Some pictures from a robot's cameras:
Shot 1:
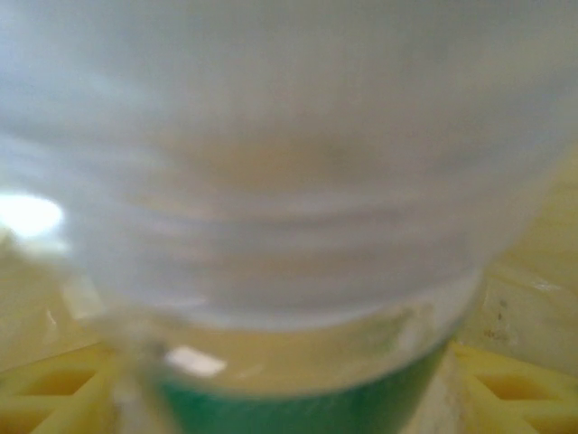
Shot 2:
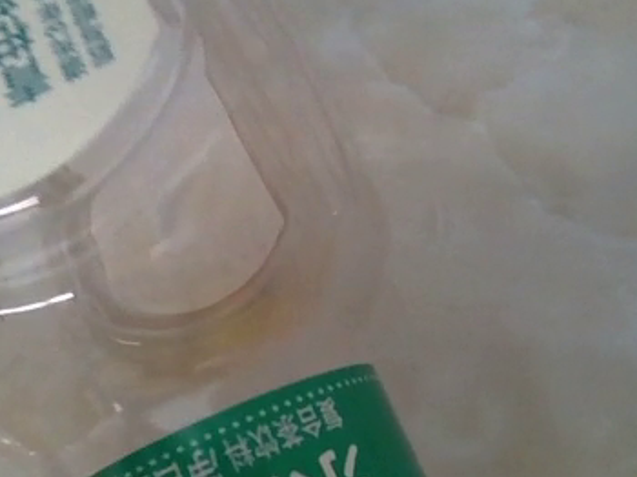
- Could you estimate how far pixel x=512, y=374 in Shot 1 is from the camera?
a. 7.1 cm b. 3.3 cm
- a. 7.1 cm
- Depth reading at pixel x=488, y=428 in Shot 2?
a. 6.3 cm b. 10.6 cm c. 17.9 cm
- b. 10.6 cm
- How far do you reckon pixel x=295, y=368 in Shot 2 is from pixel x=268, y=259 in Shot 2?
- 1.9 cm
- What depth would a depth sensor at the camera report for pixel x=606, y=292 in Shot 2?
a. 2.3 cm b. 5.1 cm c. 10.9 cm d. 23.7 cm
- c. 10.9 cm
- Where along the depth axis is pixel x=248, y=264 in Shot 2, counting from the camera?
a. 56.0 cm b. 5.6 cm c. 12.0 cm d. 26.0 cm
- c. 12.0 cm
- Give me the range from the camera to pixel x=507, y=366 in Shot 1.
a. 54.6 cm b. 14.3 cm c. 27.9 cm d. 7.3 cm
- d. 7.3 cm
